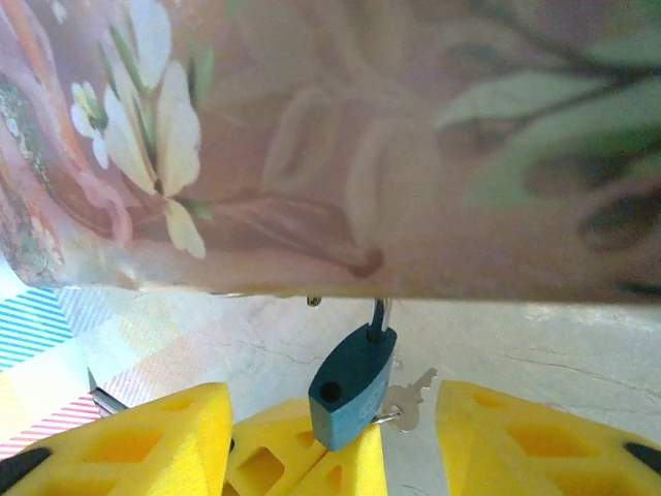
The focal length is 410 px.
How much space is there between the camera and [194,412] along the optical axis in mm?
76

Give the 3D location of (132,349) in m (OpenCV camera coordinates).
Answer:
(-0.182, 0.095, 0.380)

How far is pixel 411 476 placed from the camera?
18.1 centimetres

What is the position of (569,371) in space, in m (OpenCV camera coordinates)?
(0.071, 0.035, 0.116)

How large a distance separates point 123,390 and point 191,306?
0.913 feet

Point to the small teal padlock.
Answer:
(351, 388)

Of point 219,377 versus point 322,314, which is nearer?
point 322,314

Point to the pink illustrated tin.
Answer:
(341, 145)

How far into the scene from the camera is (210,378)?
0.29m

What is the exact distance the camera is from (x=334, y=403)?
86mm

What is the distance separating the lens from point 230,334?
242 mm

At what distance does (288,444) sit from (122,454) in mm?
51

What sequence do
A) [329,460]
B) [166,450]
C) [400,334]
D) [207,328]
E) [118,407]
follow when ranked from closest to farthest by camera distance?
[166,450], [329,460], [400,334], [207,328], [118,407]

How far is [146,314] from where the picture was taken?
323 mm

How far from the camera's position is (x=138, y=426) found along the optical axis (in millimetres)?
72

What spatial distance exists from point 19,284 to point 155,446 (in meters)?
0.61

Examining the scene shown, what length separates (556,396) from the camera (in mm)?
122

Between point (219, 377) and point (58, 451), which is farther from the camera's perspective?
point (219, 377)

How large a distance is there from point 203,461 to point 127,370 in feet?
1.32
